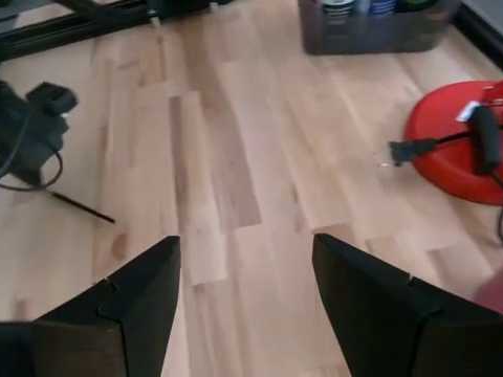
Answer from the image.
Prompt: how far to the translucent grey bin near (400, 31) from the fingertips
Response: Approximately 439 mm

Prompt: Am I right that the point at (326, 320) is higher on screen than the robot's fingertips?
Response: No

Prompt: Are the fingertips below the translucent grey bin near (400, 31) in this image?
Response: Yes

